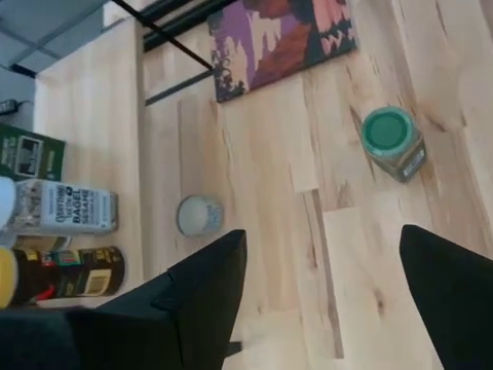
Query: Would a rightward motion of the gripper carry it toward the yellow-lidded jar at (25, 276)?
(A) Yes (B) No
Result: (B) No
Query: To reach the yellow-lidded jar at (25, 276), does the small white jar at (199, 215) need to go left or right, judging by the image?
(A) left (B) right
Result: (A) left
Query: If the robot picked up the small white jar at (199, 215), which horizontal direction would it need to carry it to reach the white-capped shaker?
(A) right (B) left
Result: (B) left
